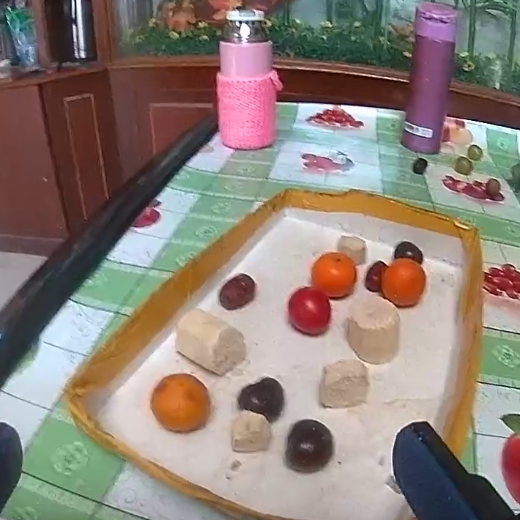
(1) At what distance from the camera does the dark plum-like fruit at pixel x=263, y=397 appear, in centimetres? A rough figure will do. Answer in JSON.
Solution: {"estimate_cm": 24}
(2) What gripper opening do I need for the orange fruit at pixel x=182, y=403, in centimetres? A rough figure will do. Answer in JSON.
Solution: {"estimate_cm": 3}
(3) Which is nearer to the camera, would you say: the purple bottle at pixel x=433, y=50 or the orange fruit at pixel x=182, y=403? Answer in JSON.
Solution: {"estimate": "orange fruit"}
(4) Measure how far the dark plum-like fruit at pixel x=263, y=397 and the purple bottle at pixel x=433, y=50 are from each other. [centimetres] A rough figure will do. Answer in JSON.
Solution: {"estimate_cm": 54}
